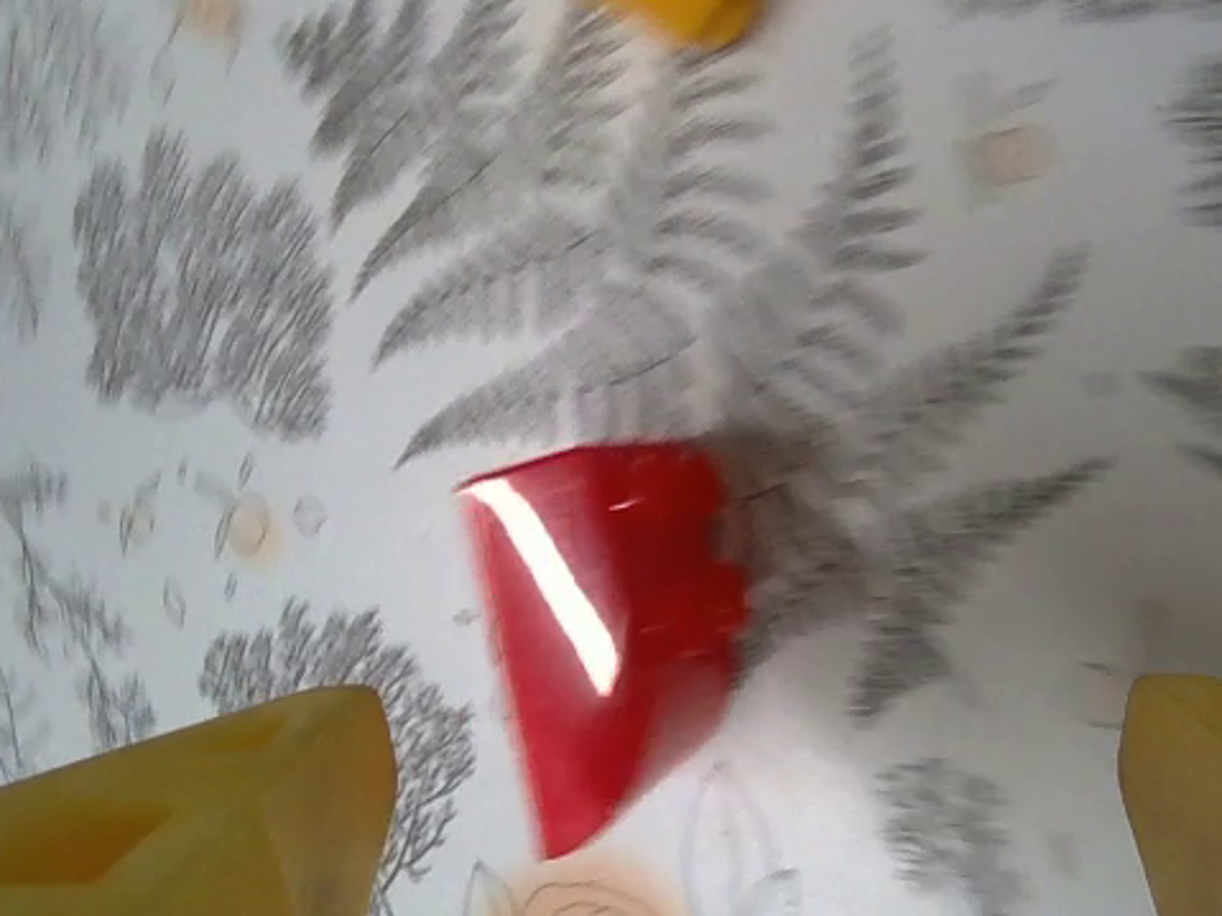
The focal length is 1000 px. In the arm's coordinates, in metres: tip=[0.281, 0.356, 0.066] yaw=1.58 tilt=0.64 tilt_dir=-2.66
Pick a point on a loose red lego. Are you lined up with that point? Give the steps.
Loose red lego: at (611, 618)
Going straight down, the gripper lands at: (867, 640)
Error right in the image ≈ -0.024 m
Error up in the image ≈ 0.006 m
Image right, in the arm's axes = (cos(yaw), sin(yaw)) = (cos(1.58), sin(1.58)) = (-0.009, 1.000)
Image up, in the arm's axes = (-sin(yaw), cos(yaw)) = (-1.000, -0.009)
Move = error right × image right + error up × image up = -0.024 × (-0.009, 1.000) + 0.006 × (-1.000, -0.009) = (-0.006, -0.024) m
Goal = tip + move = (0.281, 0.356) + (-0.006, -0.024) = (0.275, 0.332) m
Distance to move = √((-0.006)² + (-0.024)²) = 0.025 m
Lined up (within 0.02 m)? 0.025 ≥ 0.02, so no
